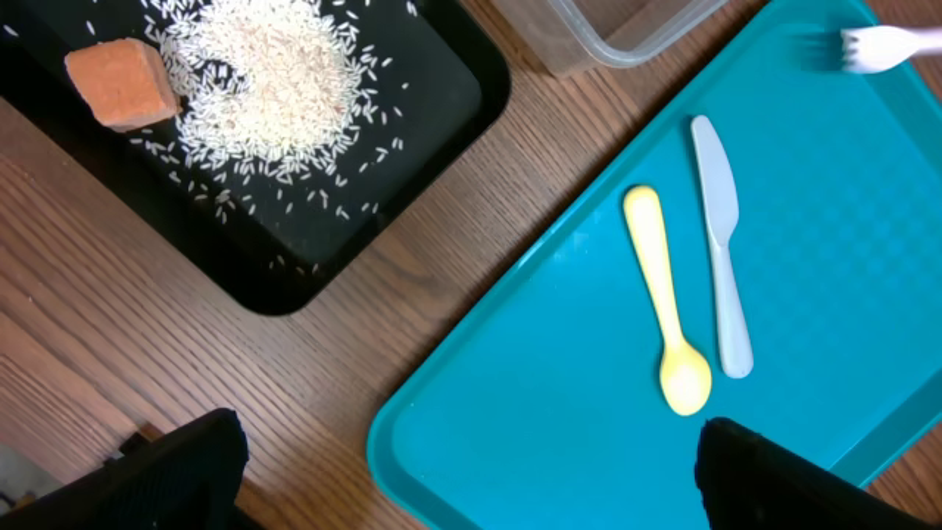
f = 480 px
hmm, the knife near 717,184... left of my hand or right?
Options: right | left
right
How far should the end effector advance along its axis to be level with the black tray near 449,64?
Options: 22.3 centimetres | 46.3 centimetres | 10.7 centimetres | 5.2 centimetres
22.3 centimetres
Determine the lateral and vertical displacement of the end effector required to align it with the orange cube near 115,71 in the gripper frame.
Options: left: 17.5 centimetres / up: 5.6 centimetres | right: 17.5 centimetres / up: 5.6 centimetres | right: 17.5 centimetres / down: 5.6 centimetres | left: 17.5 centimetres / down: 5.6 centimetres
left: 17.5 centimetres / up: 5.6 centimetres
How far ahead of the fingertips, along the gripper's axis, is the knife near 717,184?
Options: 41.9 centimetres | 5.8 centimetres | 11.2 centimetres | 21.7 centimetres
21.7 centimetres
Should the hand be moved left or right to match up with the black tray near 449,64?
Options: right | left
left
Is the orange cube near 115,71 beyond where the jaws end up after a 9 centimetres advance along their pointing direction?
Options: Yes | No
Yes
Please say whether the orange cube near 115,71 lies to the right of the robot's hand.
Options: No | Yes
No
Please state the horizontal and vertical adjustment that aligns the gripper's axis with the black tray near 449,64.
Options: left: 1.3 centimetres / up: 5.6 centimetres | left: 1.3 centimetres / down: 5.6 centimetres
left: 1.3 centimetres / up: 5.6 centimetres
